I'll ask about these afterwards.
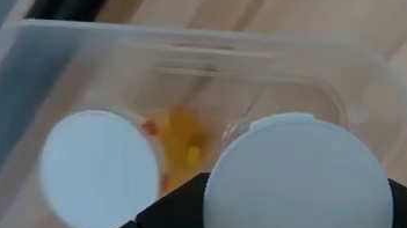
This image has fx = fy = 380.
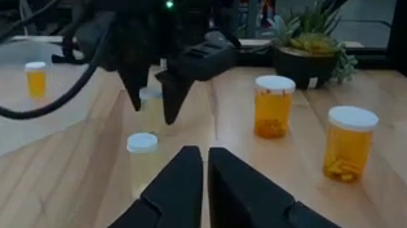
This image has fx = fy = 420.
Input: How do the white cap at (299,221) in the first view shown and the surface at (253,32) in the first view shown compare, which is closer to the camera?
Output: The white cap at (299,221) in the first view shown.
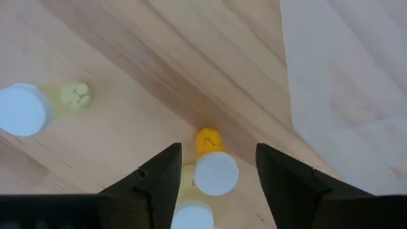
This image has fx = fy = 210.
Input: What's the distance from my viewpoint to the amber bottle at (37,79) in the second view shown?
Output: 52.4 cm.
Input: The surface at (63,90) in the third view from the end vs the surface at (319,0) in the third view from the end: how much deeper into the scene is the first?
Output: 3.6 cm.
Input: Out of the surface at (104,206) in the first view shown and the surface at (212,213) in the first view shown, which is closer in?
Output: The surface at (212,213) in the first view shown.
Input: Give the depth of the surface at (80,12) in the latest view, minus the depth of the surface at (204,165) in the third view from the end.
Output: -4.0 cm.
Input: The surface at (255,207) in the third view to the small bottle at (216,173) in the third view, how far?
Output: 11.1 cm.
